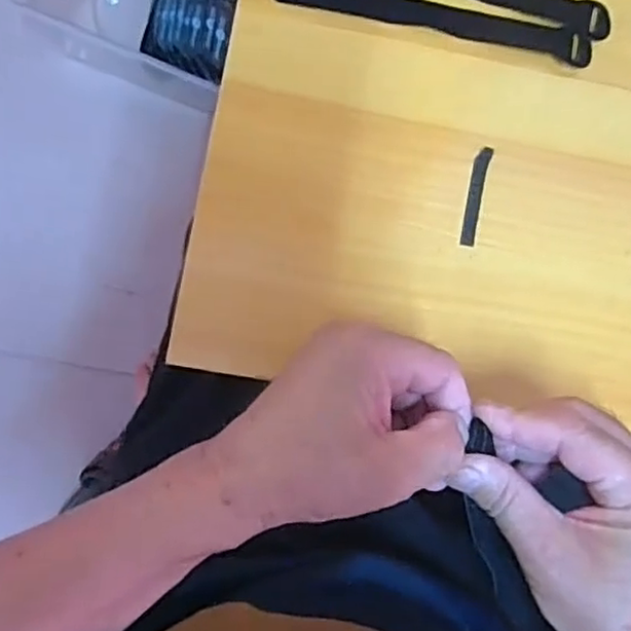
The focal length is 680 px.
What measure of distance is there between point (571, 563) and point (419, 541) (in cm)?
16.1

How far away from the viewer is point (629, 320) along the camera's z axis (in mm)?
392

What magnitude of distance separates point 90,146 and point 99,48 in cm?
12.8

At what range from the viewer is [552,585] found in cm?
28.1

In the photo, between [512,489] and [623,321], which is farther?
[623,321]

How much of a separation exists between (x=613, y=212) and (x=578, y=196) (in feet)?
0.077

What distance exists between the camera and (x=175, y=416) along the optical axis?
1.422ft

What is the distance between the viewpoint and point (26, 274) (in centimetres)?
86.1

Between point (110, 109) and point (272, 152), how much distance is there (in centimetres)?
55.9

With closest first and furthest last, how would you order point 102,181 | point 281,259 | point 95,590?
point 95,590
point 281,259
point 102,181

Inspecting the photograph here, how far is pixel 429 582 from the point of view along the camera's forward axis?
0.424 meters

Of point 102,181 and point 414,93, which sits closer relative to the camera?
point 414,93

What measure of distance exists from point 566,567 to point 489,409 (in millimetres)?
73

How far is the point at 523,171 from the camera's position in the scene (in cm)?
40.1

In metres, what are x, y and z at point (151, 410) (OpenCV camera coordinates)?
(-0.106, 0.062, 0.447)

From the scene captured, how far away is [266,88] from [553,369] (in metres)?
0.232

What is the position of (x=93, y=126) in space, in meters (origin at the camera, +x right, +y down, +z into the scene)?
(-0.279, -0.238, 0.868)

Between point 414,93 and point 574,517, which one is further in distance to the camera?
point 414,93

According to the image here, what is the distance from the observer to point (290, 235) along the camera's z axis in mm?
388

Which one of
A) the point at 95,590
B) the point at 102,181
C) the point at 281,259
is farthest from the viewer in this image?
the point at 102,181

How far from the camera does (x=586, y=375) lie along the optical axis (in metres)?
0.386

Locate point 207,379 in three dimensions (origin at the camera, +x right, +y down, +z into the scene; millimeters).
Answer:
(-67, 40, 427)

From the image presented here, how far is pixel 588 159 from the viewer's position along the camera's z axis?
0.401 meters
